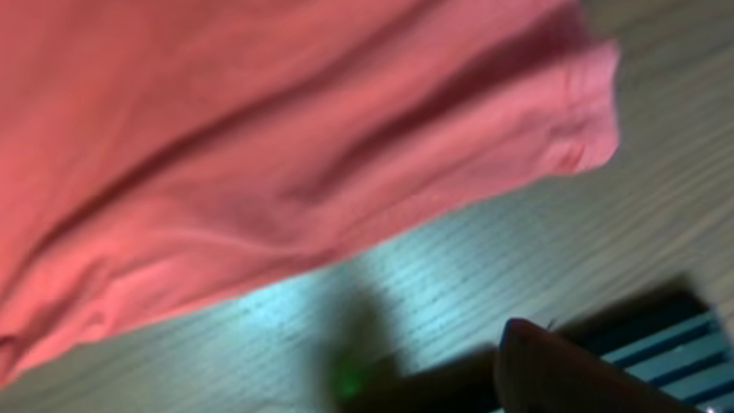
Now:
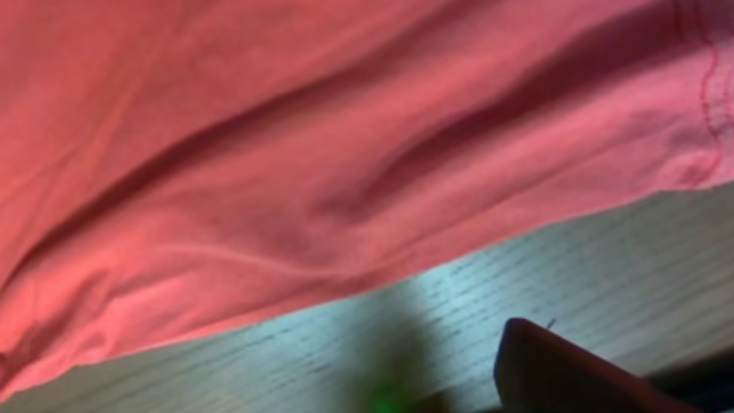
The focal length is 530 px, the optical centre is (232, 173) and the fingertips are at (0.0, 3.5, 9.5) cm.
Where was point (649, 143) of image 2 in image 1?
[533, 137]
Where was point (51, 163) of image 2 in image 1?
[61, 164]
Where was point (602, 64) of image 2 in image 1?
[493, 75]
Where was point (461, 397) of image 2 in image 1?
[408, 358]
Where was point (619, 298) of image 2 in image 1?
[527, 266]
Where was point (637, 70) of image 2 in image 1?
[517, 80]
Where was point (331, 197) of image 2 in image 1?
[293, 186]
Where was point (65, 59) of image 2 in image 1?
[76, 78]
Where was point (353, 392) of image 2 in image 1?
[320, 358]
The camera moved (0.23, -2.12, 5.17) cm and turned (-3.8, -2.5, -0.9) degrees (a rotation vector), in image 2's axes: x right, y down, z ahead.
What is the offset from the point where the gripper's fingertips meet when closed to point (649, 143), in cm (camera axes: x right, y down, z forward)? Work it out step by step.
Same point in image 1: (533, 137)
Lens distortion: small
With the camera's turn undone = (533, 137) rotated by (3.8, 2.5, 0.9) degrees = (567, 105)
Parallax in x = 567 − 649 = -82 px
Pixels from centre = 567 − 232 = 335 px
Depth = (focal length × move right − pixels from centre × move ahead) / parallax = (530 × 0.23 − 335 × 5.17) / (-82) = (121.9 − 1731.95) / (-82) = -1610.05 / (-82) = 19.6 cm
Right of the camera ≈ 15.6 cm
Down from the camera ≈ -1.1 cm
Offset = (right, down, depth) − fingertips = (15.6, -1.1, 19.6) − (0.0, 3.5, 9.5) = (15.6, -4.6, 10.1) cm
Would closing now pinch that exact spot? no
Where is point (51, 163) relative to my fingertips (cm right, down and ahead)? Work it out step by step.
Same point in image 1: (61, 164)
Lens distortion: small
With the camera's turn undone = (61, 164) rotated by (3.8, 2.5, 0.9) degrees = (86, 127)
Parallax in y = 127 − 163 = -36 px
Pixels from centre = 127 − 173 = -46 px
Depth = (focal length × move down − pixels from centre × move ahead) / parallax = (530 × (-2.12) − (-46) × 5.17) / (-36) = (-1123.6 − (-237.82)) / (-36) = -885.78 / (-36) = 24.6 cm
Right of the camera = (x − centre x) × depth / focal length = (51 − 232) × 24.6 / 530 = -8.4 cm
Down from the camera = (y − centre y) × depth / focal length = (163 − 173) × 24.6 / 530 = -0.5 cm
Offset = (right, down, depth) − fingertips = (-8.4, -0.5, 24.6) − (0.0, 3.5, 9.5) = (-8.4, -4.0, 15.1) cm
Would closing now pinch that exact spot? no
